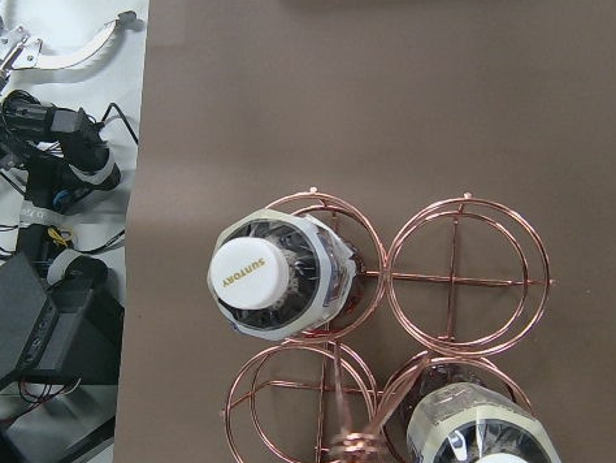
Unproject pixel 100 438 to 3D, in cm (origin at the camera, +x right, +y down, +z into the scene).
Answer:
(-16.4, 16.4, 46.6)

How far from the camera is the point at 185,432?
1.525 feet

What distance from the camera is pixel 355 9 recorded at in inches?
18.75

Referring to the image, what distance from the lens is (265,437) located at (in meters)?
0.451

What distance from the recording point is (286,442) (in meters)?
0.453

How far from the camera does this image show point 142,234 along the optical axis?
1.590 feet

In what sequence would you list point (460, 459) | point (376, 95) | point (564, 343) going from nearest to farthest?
1. point (460, 459)
2. point (564, 343)
3. point (376, 95)

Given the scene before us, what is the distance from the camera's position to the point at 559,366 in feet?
1.409

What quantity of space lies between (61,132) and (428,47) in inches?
11.83

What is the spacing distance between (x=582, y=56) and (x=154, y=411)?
0.417m

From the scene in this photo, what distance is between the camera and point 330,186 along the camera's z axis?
1.530 ft

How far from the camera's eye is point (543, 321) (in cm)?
43.4

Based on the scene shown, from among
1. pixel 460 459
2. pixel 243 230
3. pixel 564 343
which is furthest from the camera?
pixel 564 343

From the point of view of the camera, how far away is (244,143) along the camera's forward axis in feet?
1.574

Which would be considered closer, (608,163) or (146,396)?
(608,163)

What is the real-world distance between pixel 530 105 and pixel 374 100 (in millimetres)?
112

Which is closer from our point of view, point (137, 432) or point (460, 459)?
point (460, 459)

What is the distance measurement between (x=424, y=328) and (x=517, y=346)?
0.066 metres

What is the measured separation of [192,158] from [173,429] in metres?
0.216

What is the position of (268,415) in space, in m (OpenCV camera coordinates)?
(-0.030, 0.141, 0.457)

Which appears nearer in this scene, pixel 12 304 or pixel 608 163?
pixel 608 163

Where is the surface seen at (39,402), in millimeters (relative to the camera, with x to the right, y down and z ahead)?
(-241, 153, 526)

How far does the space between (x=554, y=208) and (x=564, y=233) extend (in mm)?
19
